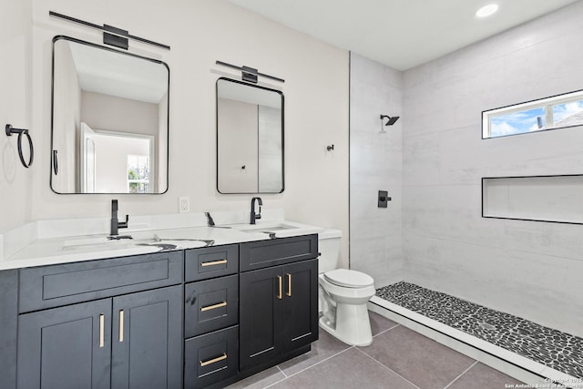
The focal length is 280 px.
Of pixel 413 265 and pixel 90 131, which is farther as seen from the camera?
pixel 413 265

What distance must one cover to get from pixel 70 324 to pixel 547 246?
3.30 metres

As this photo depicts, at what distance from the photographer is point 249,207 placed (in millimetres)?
2324

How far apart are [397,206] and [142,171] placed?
2.78 metres

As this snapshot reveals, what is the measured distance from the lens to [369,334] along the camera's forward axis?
2.18 metres

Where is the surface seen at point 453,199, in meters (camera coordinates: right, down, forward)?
(1.72, 0.06, 2.96)

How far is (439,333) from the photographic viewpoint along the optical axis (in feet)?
7.06

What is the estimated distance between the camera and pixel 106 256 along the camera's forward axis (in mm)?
1239

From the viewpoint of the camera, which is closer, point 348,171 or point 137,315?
point 137,315

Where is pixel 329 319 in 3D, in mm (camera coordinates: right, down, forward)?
(331, 1094, 2436)

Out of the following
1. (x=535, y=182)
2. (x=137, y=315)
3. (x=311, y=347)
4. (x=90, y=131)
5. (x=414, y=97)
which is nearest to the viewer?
(x=137, y=315)

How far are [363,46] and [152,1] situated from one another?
6.41ft

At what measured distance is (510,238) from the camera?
2.55 metres

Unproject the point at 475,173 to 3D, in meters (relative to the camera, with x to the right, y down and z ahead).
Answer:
(1.84, -0.21, 2.78)

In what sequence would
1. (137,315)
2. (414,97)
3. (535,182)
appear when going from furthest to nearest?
(414,97), (535,182), (137,315)

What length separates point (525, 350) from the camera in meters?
1.94

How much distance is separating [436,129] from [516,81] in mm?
780

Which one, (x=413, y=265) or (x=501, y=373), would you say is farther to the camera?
(x=413, y=265)

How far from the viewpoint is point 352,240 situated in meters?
2.96

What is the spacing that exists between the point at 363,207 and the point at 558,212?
1.62 m

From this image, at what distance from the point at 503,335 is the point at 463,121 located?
1.99 m

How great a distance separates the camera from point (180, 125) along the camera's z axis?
2004mm

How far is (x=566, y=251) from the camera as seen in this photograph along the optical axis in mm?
2236
